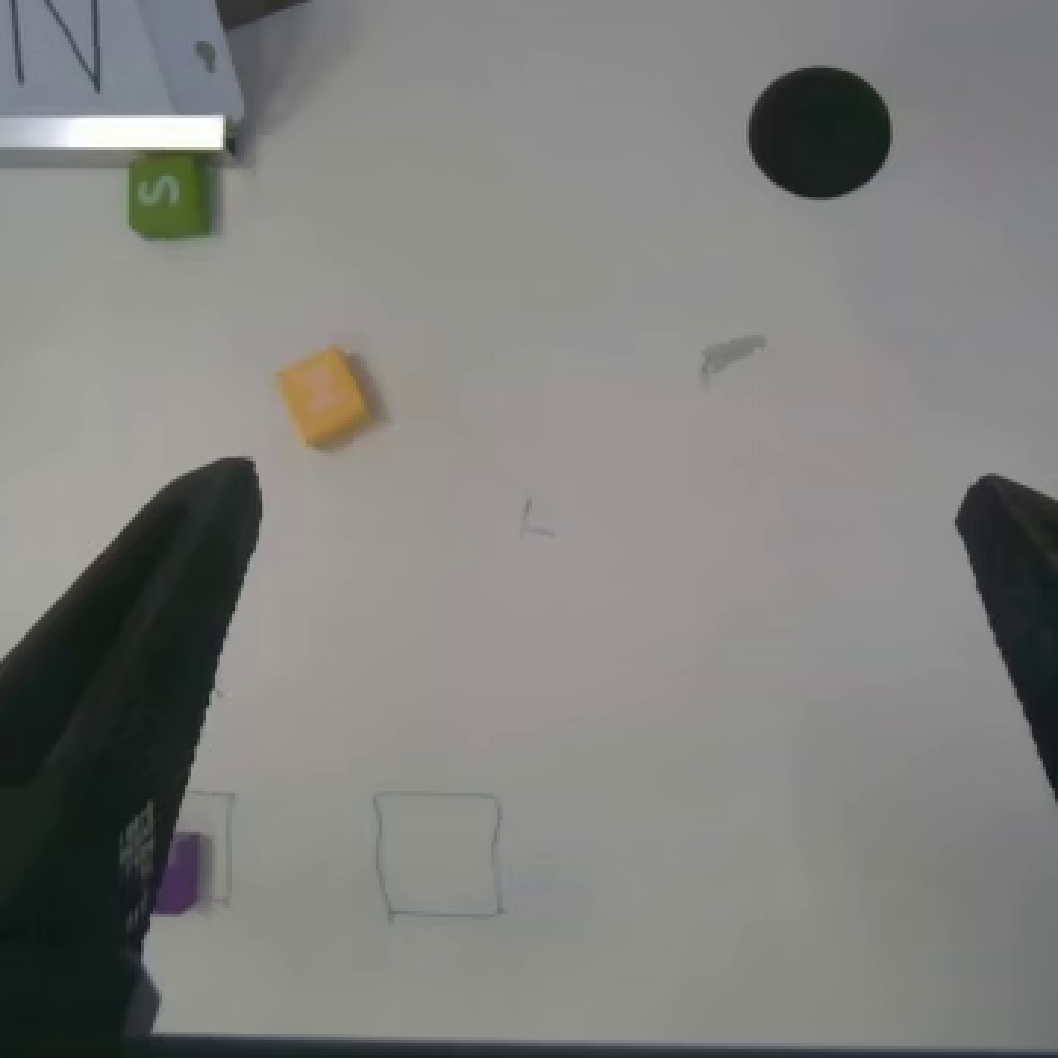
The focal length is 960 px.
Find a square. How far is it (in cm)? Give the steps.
Location: (439, 827)
Edge pixels: (437, 793), (441, 913)
Span in the image = √((441 − 437)² + (913 − 793)²) = 120 px
Real span ≈ 4.7 cm
Depth = focal length × real span / span in the image = 960 × 4.7 / 120 = 37.6 cm
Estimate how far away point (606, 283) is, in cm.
39.9
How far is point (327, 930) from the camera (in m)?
0.379
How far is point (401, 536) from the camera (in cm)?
39.4
